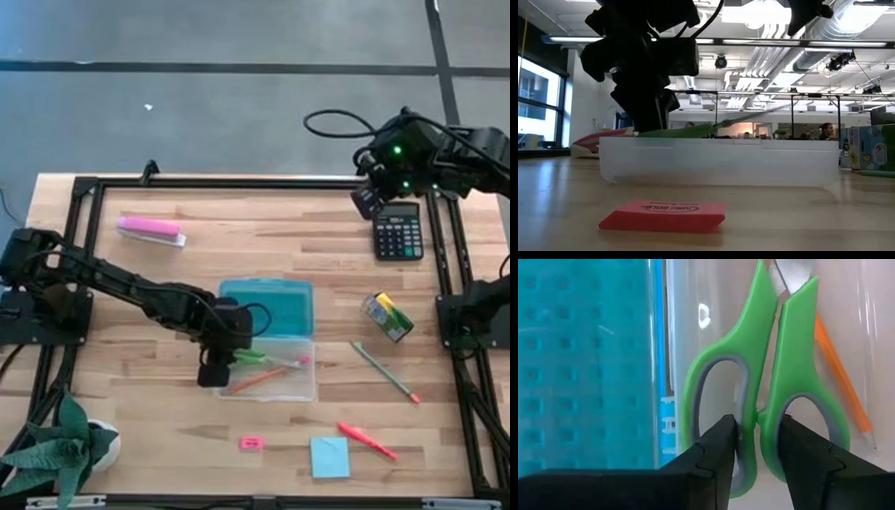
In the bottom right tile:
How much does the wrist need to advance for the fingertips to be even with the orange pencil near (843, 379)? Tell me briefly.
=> The axial distance from the jaws to the orange pencil near (843, 379) is 1.4 inches.
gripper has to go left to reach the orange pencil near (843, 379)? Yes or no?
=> no
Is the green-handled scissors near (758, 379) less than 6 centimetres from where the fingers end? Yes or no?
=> yes
